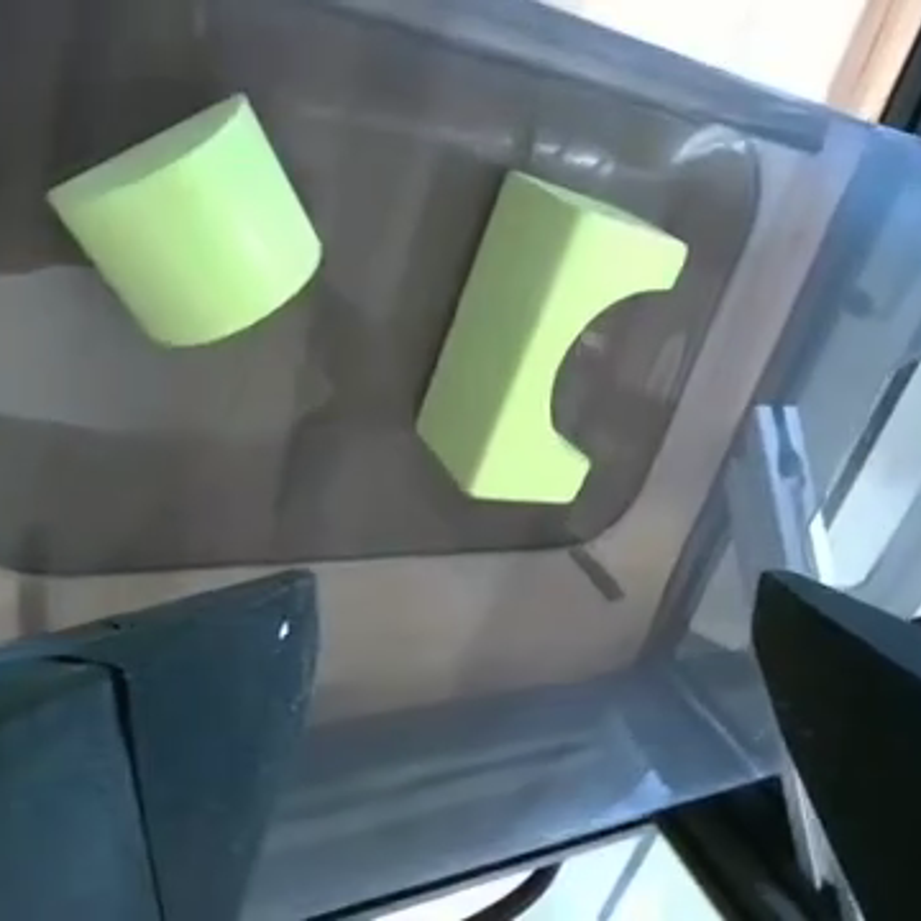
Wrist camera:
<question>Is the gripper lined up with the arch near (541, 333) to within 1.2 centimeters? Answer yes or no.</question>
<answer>no</answer>
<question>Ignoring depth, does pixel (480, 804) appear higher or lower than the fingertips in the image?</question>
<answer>lower</answer>
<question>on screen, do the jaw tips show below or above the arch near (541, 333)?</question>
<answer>below</answer>
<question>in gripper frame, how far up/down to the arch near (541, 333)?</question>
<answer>up: 3 centimeters</answer>
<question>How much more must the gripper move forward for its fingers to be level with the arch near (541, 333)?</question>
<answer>6 centimeters</answer>
